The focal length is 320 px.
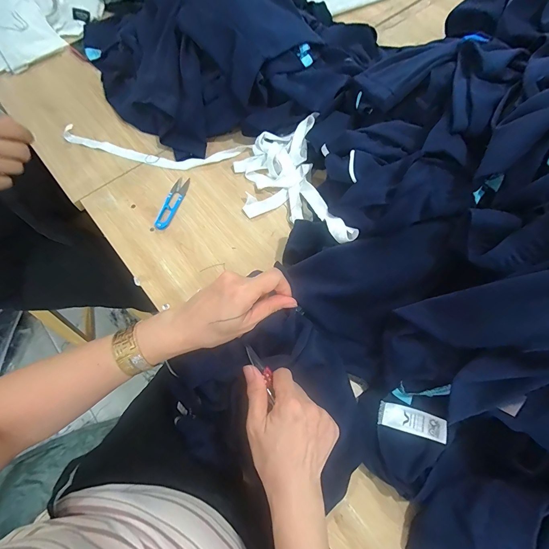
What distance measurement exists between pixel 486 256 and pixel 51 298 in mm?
743

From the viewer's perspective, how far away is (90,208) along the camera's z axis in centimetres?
59.9

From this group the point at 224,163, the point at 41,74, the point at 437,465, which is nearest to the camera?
the point at 437,465

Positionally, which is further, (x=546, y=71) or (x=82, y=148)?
(x=82, y=148)

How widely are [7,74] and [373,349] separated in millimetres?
989

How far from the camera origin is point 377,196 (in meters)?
0.417

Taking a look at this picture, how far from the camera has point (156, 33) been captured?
1.973ft

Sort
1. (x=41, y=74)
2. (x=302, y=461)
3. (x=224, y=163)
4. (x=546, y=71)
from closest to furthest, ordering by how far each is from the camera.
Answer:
(x=302, y=461) → (x=546, y=71) → (x=224, y=163) → (x=41, y=74)

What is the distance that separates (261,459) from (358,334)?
214 mm

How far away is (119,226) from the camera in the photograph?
0.580m

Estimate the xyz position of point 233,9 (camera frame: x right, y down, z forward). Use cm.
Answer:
(-7.1, -45.8, 54.6)

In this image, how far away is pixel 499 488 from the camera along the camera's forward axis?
0.349 meters

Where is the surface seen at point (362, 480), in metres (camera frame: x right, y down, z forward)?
(0.115, 0.269, 0.413)

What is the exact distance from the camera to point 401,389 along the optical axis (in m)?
0.401

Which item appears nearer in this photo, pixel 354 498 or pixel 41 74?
pixel 354 498

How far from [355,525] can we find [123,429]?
33.4 centimetres

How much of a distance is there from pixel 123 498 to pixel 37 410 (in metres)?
0.141

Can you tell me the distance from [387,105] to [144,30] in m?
0.502

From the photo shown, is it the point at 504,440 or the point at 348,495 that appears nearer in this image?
the point at 504,440

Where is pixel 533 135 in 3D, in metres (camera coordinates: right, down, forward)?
(0.253, -0.136, 0.308)

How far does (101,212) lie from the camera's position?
596 millimetres

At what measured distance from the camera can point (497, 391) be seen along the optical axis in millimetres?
338

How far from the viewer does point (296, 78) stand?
592mm
